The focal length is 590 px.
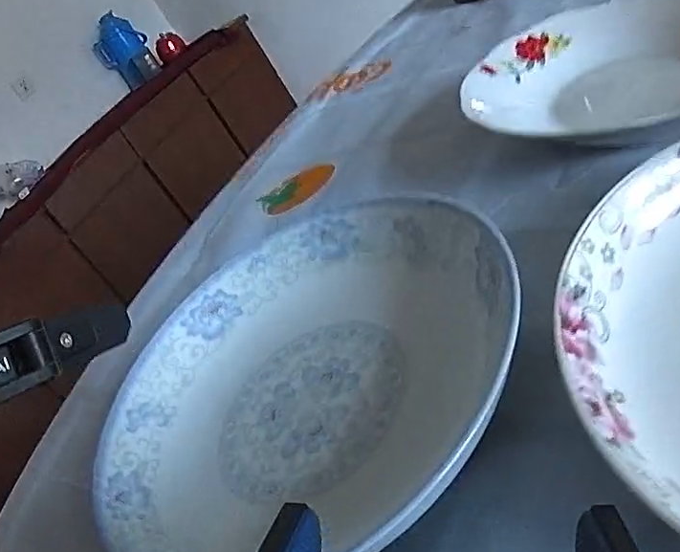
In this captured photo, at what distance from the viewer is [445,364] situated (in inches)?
7.57

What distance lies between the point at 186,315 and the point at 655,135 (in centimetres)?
22.5

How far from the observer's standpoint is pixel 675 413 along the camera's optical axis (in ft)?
0.440

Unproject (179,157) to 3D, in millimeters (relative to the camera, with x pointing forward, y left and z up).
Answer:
(2149, 614, 456)

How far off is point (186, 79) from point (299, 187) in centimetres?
199.9

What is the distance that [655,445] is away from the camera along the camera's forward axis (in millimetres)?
125

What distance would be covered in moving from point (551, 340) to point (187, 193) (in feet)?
6.958

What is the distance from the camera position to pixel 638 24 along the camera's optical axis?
30.5cm

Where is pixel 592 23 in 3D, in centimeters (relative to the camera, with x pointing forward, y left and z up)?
(32.2, -14.9, 16.5)

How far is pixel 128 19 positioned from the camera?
2.439 m

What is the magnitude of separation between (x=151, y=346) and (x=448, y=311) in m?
0.137

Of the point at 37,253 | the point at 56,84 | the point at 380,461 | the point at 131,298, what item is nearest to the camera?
the point at 380,461

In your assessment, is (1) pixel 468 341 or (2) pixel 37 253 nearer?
(1) pixel 468 341

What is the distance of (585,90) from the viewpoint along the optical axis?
30.5 cm

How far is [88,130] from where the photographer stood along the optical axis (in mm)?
2243

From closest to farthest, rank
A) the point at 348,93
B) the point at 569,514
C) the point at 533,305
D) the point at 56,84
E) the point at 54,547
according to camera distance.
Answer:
the point at 569,514 < the point at 533,305 < the point at 54,547 < the point at 348,93 < the point at 56,84

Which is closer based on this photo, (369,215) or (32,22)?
(369,215)

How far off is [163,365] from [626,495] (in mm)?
201

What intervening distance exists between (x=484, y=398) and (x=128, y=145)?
2068 millimetres

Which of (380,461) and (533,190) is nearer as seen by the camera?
(380,461)

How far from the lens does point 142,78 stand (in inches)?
93.54

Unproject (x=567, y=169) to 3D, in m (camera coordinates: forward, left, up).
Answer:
(0.256, -0.103, 0.052)

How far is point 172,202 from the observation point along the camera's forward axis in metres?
2.126
